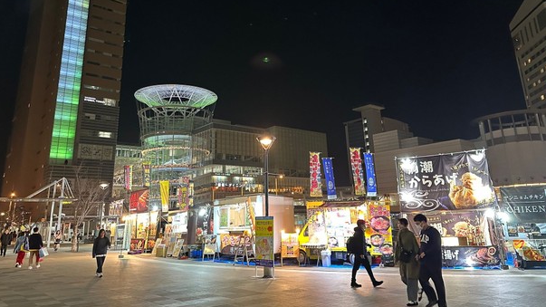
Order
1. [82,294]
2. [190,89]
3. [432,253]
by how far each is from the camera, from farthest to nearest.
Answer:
1. [190,89]
2. [82,294]
3. [432,253]

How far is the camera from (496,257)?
13.0 m

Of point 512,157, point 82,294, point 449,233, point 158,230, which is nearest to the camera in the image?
point 82,294

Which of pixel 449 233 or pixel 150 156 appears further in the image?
pixel 150 156

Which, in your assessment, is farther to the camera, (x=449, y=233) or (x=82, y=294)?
(x=449, y=233)

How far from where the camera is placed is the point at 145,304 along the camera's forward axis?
24.4ft

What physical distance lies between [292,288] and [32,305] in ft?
20.2

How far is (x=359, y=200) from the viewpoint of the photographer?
16.7 m

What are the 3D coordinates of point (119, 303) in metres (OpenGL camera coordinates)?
(-3.39, -3.32, -7.58)

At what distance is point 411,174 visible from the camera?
50.3 ft

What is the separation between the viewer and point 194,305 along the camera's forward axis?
728 centimetres

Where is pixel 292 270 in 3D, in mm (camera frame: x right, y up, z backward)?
(822, -4872, -14427)

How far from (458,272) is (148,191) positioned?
906 inches

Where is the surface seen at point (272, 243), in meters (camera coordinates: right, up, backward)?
(-0.04, -3.26, -12.57)

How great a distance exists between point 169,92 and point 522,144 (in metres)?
77.2

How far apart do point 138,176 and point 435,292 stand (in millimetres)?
69807

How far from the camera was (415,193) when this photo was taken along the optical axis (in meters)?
15.0

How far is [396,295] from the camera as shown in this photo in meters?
8.17

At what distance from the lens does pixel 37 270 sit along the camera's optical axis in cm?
1520

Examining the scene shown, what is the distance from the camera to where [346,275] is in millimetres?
12131

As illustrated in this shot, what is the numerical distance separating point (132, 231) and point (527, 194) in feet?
91.6

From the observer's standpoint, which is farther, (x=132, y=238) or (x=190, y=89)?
(x=190, y=89)

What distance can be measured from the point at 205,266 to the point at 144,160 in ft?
164
